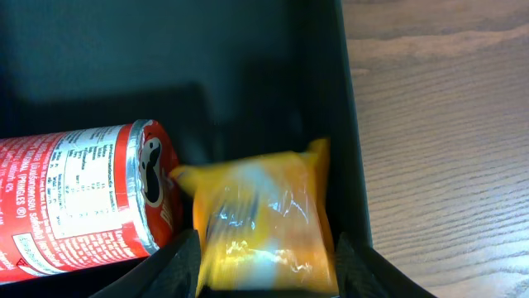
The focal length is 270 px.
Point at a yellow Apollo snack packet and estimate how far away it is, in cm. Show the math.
Position in the image: (261, 223)
Edges: (193, 225), (325, 217)
Size in the image = √((325 − 193)² + (225 − 217)²) = 132 px
Actual size ≈ 5.6 cm
Depth = focal length × actual size ÷ size in the image = 270 × 5.6 ÷ 132 = 11.5 cm
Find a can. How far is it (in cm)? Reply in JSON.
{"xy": [91, 208], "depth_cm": 9.7}
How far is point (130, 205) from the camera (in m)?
0.101
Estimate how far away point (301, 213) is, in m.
0.111
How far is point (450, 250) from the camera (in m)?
0.199
